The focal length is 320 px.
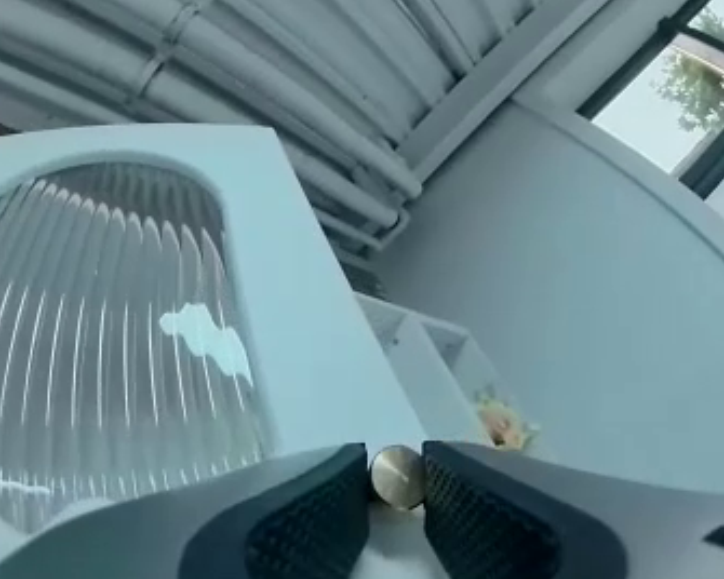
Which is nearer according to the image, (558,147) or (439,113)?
(558,147)

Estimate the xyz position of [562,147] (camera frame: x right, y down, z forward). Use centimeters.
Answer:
(78.5, -56.2, 109.0)

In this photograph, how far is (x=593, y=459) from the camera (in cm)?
78.8

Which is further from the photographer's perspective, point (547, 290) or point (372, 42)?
point (372, 42)

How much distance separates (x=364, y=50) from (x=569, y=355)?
1.389 metres

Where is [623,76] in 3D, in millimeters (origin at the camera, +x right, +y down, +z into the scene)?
(1351, -1126, 1221)

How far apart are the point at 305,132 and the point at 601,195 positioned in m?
1.163

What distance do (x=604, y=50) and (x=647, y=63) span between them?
0.373m

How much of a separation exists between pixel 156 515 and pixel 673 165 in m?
1.857

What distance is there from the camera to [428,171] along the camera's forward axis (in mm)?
1463

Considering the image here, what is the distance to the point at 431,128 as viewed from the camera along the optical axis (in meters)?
1.421

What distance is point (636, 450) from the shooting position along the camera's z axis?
71.3 cm

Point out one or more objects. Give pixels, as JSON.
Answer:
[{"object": "small brass knob", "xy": [398, 478]}]

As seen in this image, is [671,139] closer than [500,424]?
No

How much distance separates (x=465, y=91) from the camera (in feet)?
4.368

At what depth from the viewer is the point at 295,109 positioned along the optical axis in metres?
0.845

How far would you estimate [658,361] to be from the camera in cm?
74.0

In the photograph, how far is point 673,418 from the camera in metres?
0.669
